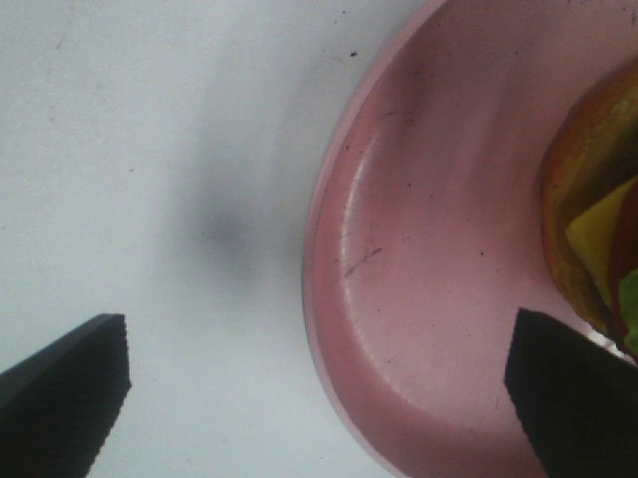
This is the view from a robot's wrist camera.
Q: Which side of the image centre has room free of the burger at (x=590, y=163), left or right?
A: left
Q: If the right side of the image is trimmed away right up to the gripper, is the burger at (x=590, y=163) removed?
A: yes
